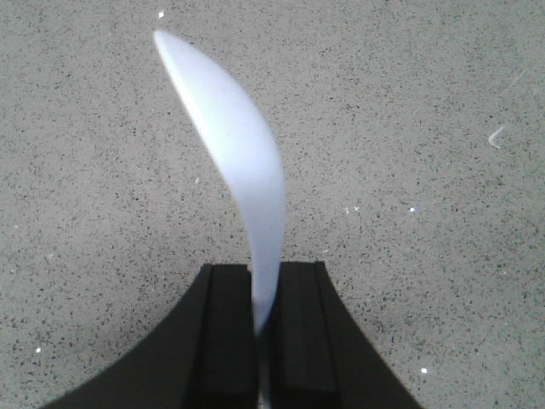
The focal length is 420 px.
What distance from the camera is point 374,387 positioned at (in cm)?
6.9

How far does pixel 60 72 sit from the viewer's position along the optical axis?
38.1 centimetres

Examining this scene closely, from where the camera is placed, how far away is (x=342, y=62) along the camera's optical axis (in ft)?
1.299

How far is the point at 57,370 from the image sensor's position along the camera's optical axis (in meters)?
0.283

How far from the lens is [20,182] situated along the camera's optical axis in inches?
13.22

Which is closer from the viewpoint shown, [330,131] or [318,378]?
[318,378]

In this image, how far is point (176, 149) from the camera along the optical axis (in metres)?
0.352

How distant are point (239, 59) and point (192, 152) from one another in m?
0.107

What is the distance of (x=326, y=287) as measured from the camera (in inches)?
3.90

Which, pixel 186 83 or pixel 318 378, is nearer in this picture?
pixel 318 378

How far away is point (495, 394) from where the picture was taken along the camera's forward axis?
0.936 ft

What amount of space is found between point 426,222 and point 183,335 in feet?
0.961

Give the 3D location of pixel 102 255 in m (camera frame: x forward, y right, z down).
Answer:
(0.315, -0.119, 0.051)

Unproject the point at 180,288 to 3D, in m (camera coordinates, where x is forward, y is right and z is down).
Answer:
(0.306, -0.060, 0.074)

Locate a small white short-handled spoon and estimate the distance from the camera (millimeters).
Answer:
(245,163), 97 millimeters

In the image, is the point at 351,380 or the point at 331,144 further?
the point at 331,144

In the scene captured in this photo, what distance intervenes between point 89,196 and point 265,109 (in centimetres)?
16.2

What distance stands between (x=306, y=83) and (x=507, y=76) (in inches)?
7.37
